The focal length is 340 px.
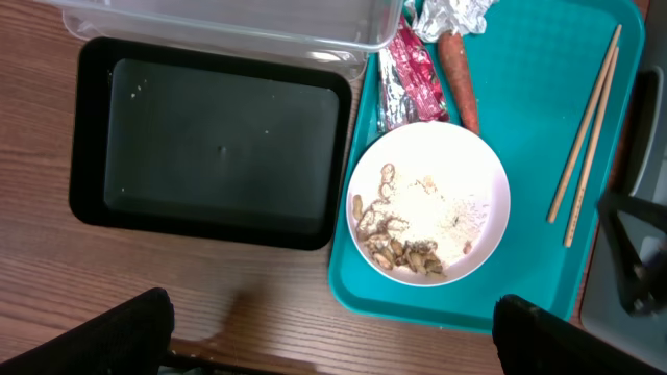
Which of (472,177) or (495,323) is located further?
(472,177)

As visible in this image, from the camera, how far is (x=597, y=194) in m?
0.398

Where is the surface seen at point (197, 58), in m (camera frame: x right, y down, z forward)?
(-0.146, -0.138, 0.359)

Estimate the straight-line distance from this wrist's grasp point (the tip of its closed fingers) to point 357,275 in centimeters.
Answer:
31.6

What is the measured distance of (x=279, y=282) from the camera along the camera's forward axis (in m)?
0.397

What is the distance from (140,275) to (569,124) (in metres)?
0.533

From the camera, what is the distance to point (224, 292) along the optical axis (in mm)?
394

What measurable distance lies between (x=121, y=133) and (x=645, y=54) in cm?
60.6

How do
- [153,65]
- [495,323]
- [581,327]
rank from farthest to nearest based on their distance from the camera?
[581,327] → [153,65] → [495,323]

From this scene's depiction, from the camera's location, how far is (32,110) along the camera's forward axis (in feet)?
1.183

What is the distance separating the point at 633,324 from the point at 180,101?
549 mm

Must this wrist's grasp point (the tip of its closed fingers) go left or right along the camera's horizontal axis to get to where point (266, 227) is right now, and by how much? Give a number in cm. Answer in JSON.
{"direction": "left", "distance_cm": 7.8}

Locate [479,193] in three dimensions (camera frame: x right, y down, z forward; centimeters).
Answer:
(16.9, 0.6, 39.2)

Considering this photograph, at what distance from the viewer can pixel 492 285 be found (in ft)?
1.361

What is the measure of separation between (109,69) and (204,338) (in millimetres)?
320

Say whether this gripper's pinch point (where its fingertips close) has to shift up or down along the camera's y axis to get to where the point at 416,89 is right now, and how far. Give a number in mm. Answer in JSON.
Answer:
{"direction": "up", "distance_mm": 139}

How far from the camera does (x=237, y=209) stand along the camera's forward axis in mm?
386

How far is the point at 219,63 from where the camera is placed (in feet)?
1.181

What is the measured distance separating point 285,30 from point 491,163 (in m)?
0.271

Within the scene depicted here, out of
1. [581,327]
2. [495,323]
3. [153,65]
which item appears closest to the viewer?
[495,323]

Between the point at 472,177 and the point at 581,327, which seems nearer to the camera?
the point at 472,177

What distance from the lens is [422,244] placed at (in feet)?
1.281

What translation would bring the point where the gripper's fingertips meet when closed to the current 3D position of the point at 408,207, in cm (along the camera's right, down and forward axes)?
(8.4, -1.2, 29.0)

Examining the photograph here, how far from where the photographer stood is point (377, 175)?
0.385m

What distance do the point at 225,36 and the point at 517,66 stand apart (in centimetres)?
32.1

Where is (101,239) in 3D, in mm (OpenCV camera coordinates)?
(-263, 57, 379)
